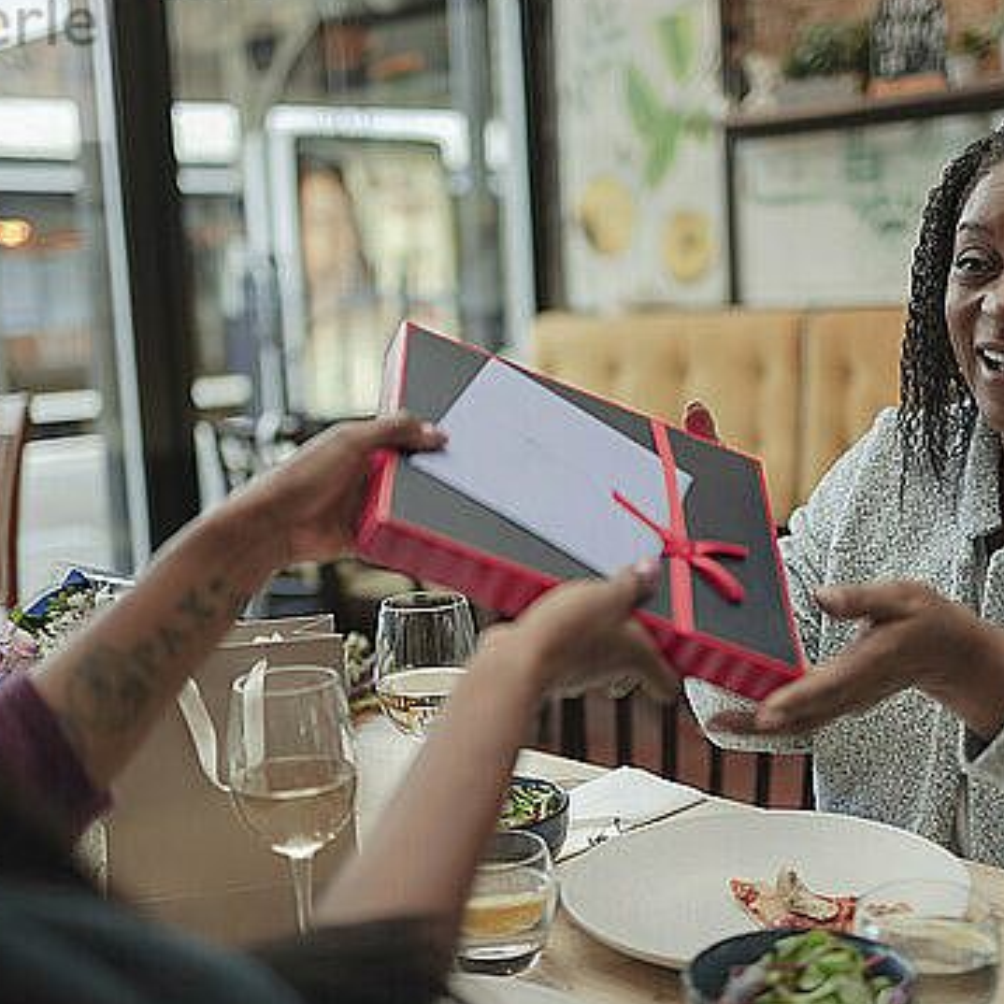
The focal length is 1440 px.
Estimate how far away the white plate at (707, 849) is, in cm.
123.8
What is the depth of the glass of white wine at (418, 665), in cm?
140.9
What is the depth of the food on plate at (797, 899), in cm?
116.0
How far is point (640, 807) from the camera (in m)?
1.490
